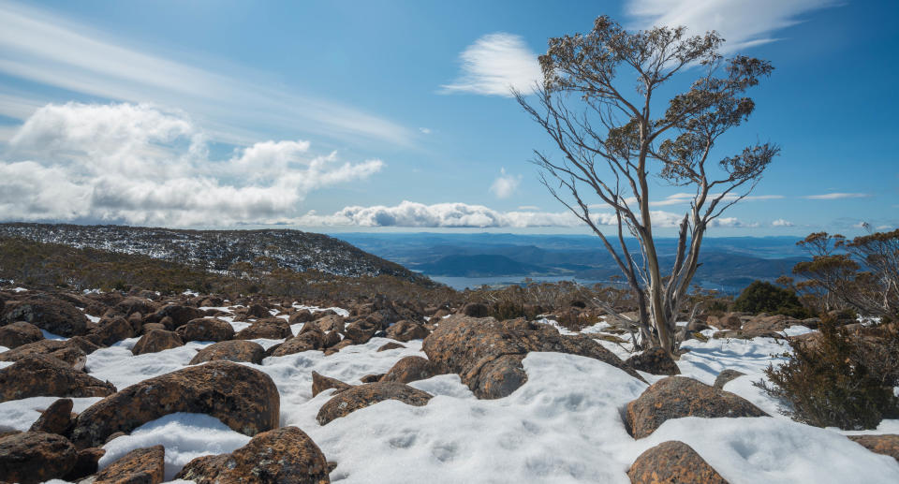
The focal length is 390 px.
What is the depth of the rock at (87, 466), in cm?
296.5
